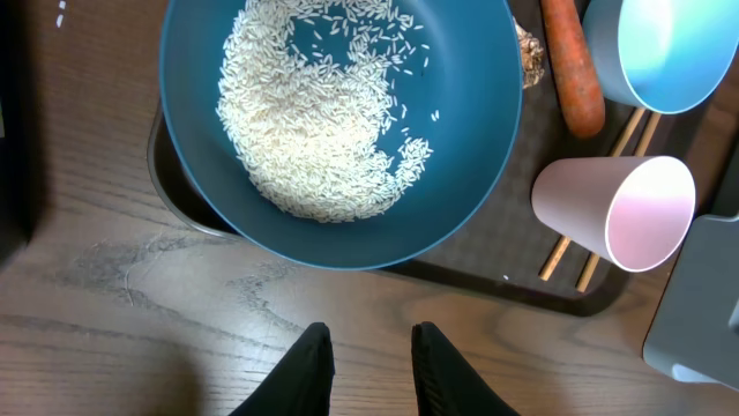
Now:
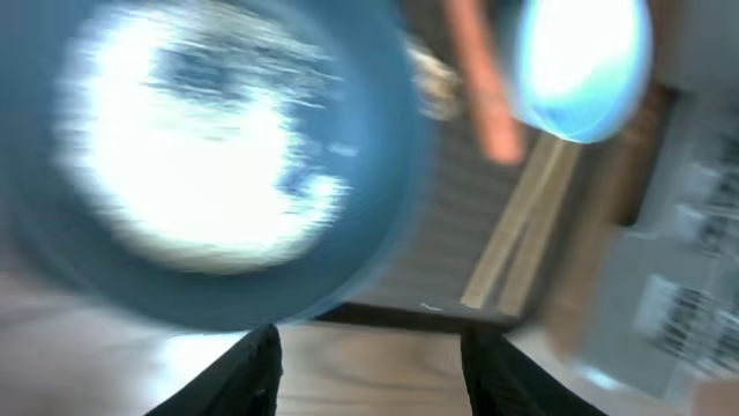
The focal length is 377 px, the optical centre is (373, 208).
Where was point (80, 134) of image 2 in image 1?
[213, 88]
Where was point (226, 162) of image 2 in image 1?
[328, 119]
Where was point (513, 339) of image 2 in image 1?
[584, 319]
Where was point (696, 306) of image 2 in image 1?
out of view
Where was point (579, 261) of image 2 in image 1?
hidden
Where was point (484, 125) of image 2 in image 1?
[567, 95]
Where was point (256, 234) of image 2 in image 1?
[349, 188]
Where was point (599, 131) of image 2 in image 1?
[692, 101]
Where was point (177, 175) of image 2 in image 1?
[286, 128]
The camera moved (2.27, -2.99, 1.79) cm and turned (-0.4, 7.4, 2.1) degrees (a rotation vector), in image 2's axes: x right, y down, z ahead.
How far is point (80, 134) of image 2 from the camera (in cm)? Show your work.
In image 1: (213, 88)
Lens distortion: small
With the camera's turn undone = (213, 88) rotated by (0.4, -7.4, -2.1) degrees = (147, 84)
Parallax in x = 147 - 80 = 67 px
Pixels from centre = 147 - 373 = -226 px
Depth = (focal length * move right - pixels from centre * move ahead) / parallax = (377 * 2.27 - (-226) * 1.79) / 67 = (855.79 - (-404.54)) / 67 = 1260.33 / 67 = 18.8 cm
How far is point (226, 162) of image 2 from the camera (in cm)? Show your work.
In image 1: (328, 119)
Lens distortion: small
With the camera's turn undone = (328, 119) rotated by (0.4, -7.4, -2.1) degrees = (274, 117)
Parallax in x = 274 - 226 = 48 px
Pixels from centre = 274 - 373 = -99 px
Depth = (focal length * move right - pixels from centre * move ahead) / parallax = (377 * 2.27 - (-99) * 1.79) / 48 = (855.79 - (-177.21)) / 48 = 1033 / 48 = 21.5 cm
